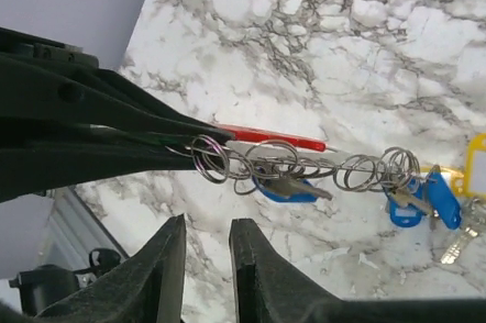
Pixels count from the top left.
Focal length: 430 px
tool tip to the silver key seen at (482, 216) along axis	79 millimetres
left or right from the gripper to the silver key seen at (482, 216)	right
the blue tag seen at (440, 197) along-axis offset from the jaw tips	90 millimetres
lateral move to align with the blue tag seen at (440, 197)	right by 152 millimetres
